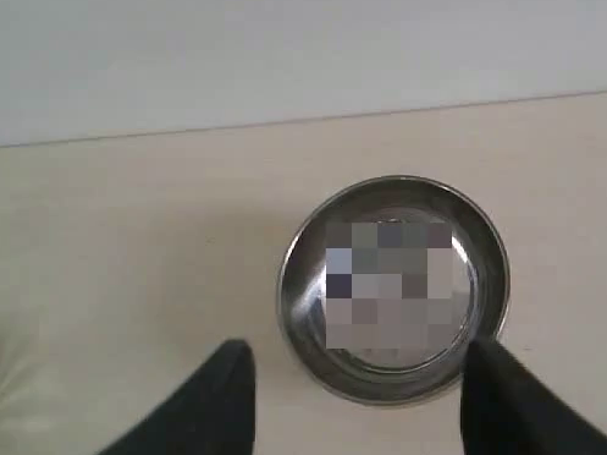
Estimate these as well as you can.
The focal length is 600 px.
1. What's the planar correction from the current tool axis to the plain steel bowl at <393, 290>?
Right by 2.7 cm and down by 11.4 cm
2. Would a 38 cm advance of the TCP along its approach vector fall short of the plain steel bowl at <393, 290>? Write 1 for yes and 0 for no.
0
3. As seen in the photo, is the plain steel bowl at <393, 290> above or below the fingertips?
Above
